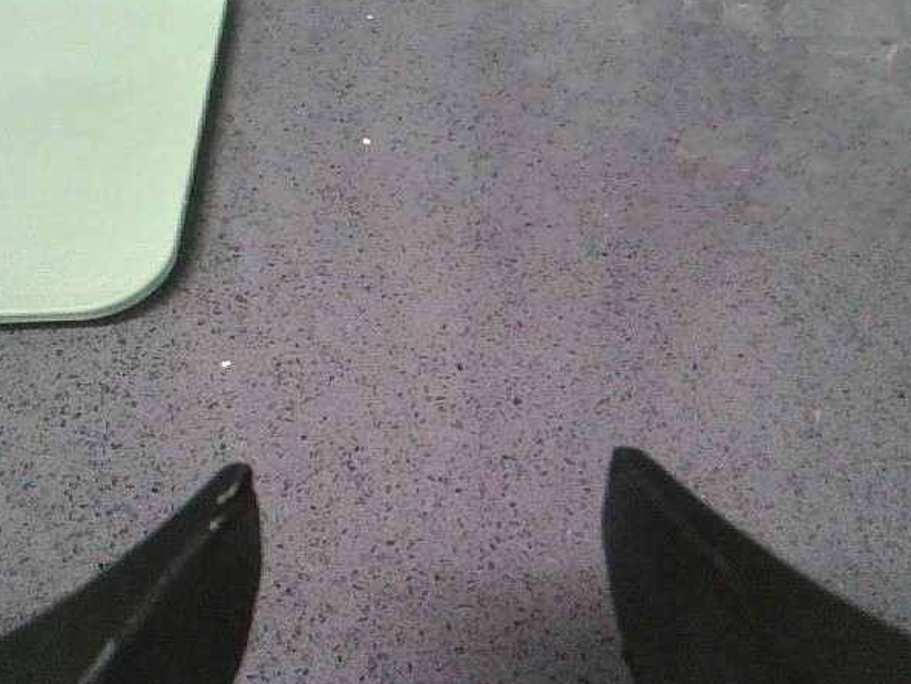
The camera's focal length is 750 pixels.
**Horizontal and vertical move so the jaws point at the tray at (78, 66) in centimetres? Count right and down as positive.**
(-19.7, -4.7)

**Give the depth of the tray relative to the camera. I need it in centimetres.**
41.9

